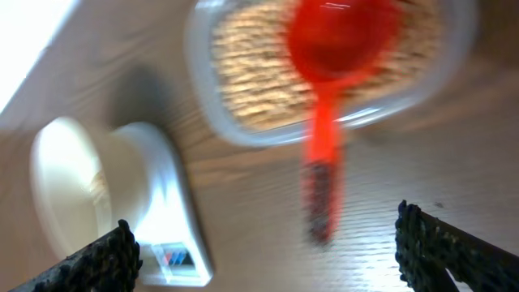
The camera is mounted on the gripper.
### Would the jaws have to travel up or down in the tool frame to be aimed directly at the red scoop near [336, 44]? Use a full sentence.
In gripper coordinates, pointing straight at the red scoop near [336, 44] requires the gripper to move up.

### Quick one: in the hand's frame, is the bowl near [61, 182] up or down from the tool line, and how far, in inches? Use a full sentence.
The gripper's vertical error to the bowl near [61, 182], expressed in its own frame, is 4.7 inches down.

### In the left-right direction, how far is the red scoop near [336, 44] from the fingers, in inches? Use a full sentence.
With respect to the gripper tips, the lateral displacement of the red scoop near [336, 44] is 1.9 inches to the right.

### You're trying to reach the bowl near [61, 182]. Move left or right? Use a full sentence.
To line up with the bowl near [61, 182], the gripper must shift left.

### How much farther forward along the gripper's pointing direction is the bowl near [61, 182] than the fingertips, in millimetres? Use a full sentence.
Along where the gripper points, the separation between its tips and the bowl near [61, 182] is 223 millimetres.

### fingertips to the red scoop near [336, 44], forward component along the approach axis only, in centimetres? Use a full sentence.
To be level with the red scoop near [336, 44], the gripper must still advance 9.7 centimetres.

